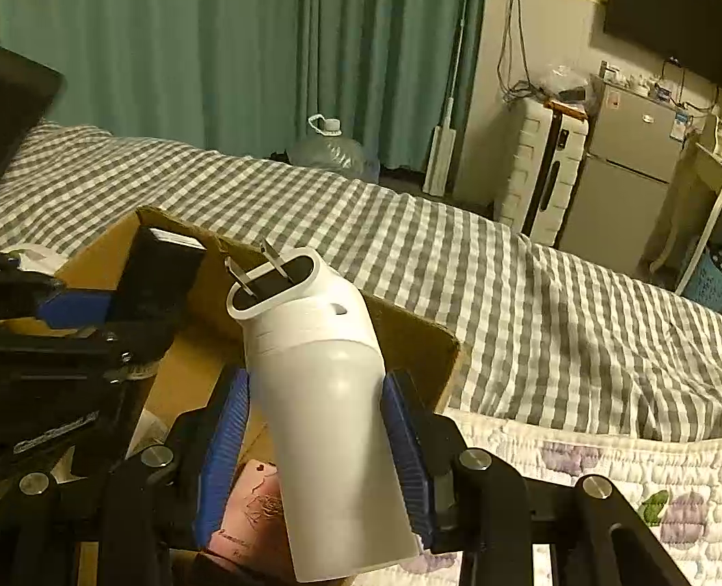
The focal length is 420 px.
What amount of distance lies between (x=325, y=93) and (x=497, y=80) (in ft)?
2.85

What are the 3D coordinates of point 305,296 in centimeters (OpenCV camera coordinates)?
(-1.5, 0.1, 11.3)

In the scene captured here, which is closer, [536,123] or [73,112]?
[73,112]

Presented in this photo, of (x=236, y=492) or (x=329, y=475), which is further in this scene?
(x=236, y=492)

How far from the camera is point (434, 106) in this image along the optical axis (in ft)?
6.08

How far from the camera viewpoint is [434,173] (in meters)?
2.01

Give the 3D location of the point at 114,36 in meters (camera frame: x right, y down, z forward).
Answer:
(-0.691, -0.735, 0.890)

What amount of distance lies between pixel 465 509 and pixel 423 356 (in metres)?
0.14

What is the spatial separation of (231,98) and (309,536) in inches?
67.56

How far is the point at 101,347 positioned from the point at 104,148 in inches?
21.23

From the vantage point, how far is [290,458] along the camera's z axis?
10.2cm

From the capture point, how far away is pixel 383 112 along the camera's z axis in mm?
1958

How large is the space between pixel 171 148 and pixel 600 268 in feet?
1.82

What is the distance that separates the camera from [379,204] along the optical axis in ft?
1.40

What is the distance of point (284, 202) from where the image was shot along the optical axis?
0.41m

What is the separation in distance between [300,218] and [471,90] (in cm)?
168.1

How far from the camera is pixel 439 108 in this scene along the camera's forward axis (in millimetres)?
1844

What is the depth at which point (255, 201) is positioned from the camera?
40.9 cm

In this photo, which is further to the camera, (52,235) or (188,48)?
(188,48)

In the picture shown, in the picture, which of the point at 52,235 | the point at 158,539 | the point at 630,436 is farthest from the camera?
the point at 52,235

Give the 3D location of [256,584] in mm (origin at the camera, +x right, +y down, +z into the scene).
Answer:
(-40, 126, 145)

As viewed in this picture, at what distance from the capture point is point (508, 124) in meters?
1.72

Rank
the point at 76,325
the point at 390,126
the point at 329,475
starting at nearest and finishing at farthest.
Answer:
the point at 329,475, the point at 76,325, the point at 390,126
